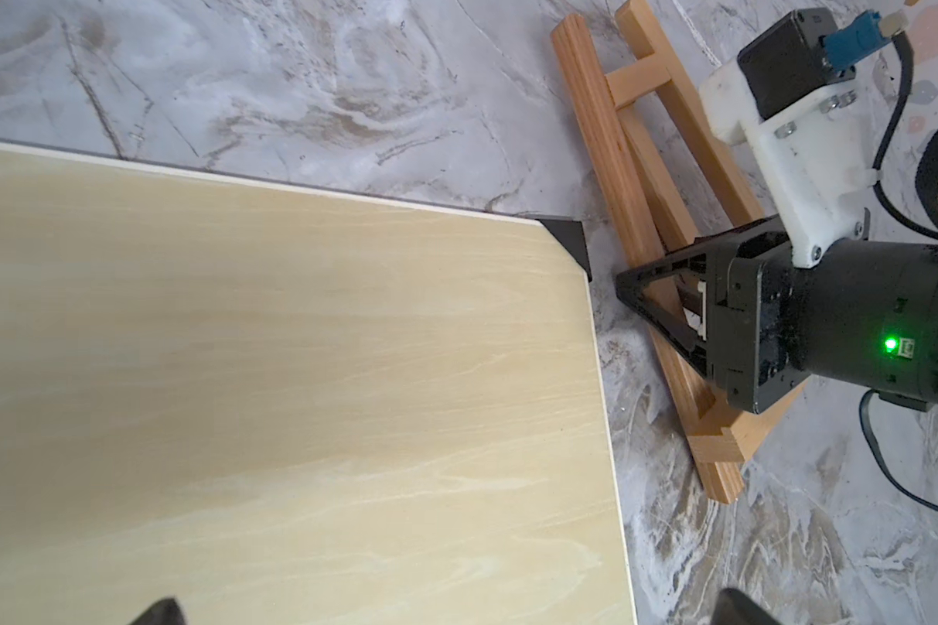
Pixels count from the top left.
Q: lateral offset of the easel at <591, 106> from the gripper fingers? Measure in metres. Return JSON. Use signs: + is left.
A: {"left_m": -0.079}
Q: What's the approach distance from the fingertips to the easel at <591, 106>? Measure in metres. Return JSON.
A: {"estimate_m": 0.253}
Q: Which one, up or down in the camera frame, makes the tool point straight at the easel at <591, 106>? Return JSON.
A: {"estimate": "up"}
